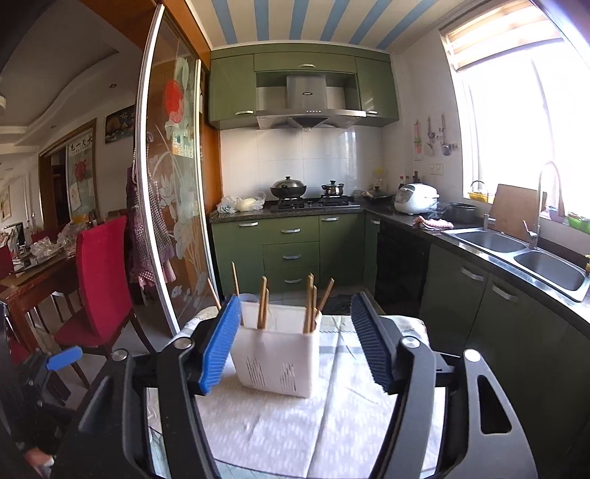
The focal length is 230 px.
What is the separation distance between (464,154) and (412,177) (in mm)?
637

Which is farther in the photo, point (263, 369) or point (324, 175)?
point (324, 175)

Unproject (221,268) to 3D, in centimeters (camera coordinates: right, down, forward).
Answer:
(-61.9, 21.6, 188.0)

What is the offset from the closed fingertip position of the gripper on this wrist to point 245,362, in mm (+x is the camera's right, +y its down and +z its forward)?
(-77, 152, 190)

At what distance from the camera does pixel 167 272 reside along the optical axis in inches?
40.15

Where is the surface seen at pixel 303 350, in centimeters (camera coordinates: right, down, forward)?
(1.4, 14.3, 28.1)

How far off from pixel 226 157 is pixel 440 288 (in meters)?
2.15

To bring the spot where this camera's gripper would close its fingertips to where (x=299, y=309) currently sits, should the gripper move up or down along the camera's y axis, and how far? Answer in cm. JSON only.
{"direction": "down", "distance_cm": 6.4}

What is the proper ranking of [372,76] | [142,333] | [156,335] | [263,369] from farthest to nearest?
[372,76] > [156,335] > [142,333] > [263,369]

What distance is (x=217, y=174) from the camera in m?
2.11

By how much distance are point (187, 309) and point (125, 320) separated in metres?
0.42

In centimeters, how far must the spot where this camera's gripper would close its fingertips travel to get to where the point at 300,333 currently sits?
16.7

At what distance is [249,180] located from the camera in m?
2.21

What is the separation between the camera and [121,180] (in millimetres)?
2107

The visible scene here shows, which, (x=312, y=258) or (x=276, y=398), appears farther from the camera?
(x=312, y=258)

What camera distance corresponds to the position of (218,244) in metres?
1.81

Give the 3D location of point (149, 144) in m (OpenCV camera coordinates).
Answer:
(-0.671, -0.461, 0.836)

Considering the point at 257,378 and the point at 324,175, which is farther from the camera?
the point at 324,175

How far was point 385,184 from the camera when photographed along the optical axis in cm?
214.9

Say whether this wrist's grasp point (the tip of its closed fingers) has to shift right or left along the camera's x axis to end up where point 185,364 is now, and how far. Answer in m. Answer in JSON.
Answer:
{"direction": "left", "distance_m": 0.040}

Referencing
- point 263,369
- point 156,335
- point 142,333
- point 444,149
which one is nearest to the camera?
point 263,369

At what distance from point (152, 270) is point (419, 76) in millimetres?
2412

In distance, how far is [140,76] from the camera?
2.068 ft

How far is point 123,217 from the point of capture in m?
0.99

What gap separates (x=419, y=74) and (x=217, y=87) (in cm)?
180.0

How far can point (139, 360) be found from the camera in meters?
0.07

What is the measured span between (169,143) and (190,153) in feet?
1.20
